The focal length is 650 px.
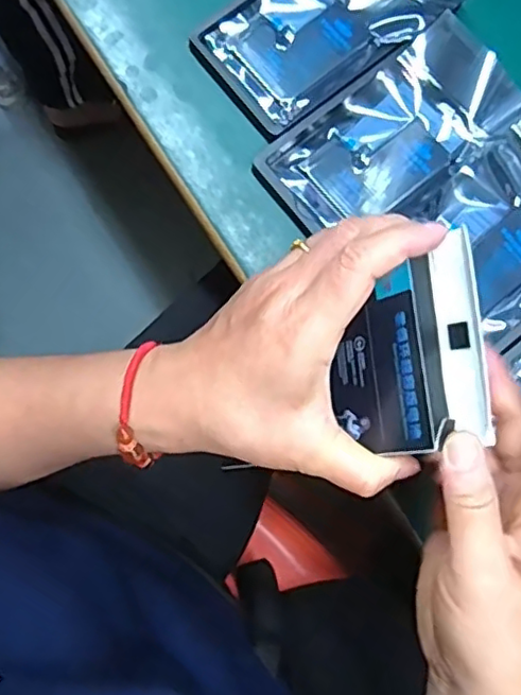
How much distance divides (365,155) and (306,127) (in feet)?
0.135

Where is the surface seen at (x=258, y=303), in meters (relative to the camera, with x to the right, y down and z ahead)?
(-0.001, -0.020, 0.288)

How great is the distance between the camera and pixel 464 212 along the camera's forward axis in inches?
15.29

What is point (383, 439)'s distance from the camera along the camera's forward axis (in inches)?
11.44

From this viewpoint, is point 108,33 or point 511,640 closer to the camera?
point 511,640

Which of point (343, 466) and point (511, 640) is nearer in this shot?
point (511, 640)

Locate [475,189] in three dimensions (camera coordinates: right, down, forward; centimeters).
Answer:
(13.2, -9.7, 39.1)

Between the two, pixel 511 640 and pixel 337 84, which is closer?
pixel 511 640

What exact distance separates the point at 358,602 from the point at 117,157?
914 millimetres

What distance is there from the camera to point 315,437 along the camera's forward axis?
0.291 meters

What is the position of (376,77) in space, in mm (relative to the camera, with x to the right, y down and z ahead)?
(74, -172, 406)

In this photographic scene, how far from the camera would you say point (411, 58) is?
1.308 feet

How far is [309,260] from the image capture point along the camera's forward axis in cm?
28.7

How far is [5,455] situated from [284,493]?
76.3cm

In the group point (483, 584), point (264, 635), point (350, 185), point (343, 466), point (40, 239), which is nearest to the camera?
point (483, 584)

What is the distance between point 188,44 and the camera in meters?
0.419

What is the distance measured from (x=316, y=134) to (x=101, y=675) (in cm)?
31.6

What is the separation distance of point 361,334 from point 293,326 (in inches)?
1.81

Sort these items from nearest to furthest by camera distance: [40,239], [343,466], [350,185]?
[343,466]
[350,185]
[40,239]

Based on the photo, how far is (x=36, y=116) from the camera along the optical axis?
3.881 feet

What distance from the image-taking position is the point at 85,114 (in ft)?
3.644

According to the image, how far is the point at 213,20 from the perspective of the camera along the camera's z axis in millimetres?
420

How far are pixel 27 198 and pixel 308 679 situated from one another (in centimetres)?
98.9
